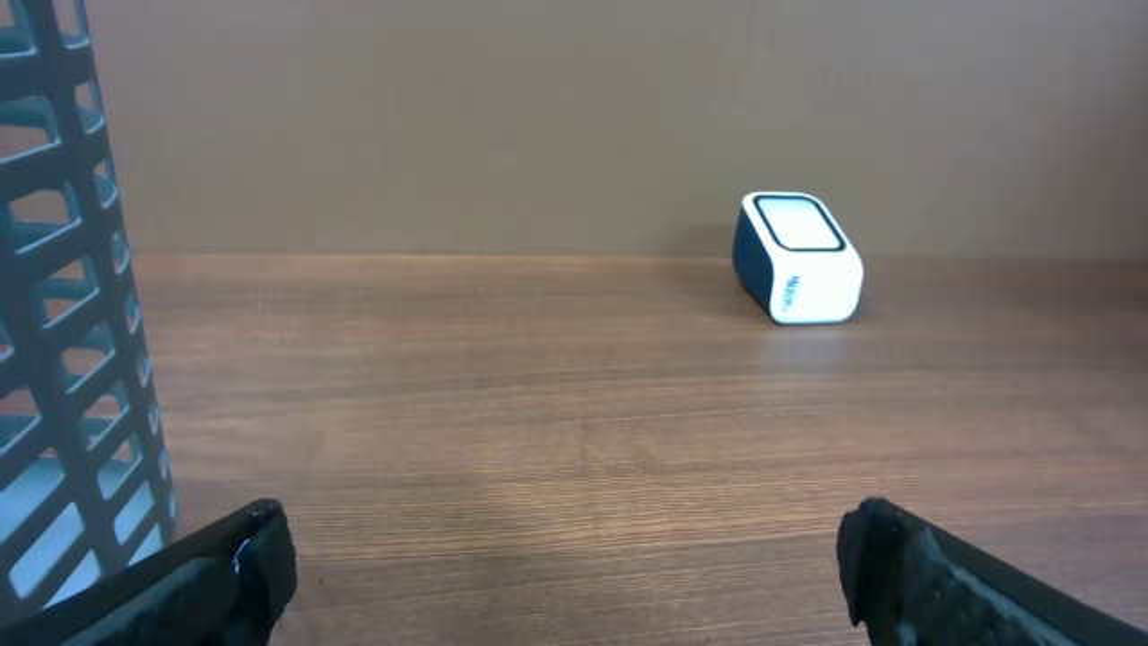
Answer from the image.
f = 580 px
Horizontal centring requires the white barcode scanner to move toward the left.
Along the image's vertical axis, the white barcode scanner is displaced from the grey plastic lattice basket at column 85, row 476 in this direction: up.
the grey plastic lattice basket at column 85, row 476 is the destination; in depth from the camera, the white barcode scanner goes closer
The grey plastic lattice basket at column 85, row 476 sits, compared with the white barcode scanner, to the left in the photo.
